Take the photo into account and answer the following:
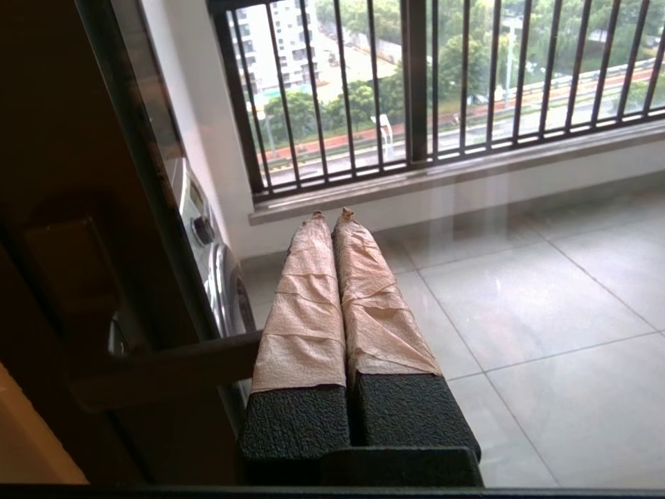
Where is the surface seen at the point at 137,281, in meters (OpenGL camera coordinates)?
(-0.091, -0.015, -0.203)

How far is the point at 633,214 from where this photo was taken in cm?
209.0

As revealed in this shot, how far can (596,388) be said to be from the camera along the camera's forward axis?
4.809ft

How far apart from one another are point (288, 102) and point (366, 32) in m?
0.372

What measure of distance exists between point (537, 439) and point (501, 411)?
0.117 metres

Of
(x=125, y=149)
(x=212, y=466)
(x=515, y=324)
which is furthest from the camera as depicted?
(x=515, y=324)

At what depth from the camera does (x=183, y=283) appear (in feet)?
0.705

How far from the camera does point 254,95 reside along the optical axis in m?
1.695

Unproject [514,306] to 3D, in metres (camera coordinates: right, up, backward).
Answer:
(0.671, -0.214, -1.753)

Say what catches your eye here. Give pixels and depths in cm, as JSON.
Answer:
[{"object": "dark handle bar", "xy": [158, 370], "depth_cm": 17.7}]

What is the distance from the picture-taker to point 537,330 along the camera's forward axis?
166.0cm

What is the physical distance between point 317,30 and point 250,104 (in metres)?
0.358

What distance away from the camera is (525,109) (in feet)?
6.600

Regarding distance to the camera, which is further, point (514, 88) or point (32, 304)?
point (514, 88)

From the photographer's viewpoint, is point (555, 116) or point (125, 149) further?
point (555, 116)

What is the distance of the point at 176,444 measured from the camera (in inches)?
10.52

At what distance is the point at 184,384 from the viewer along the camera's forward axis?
0.595 ft

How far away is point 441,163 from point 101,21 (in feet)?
6.528
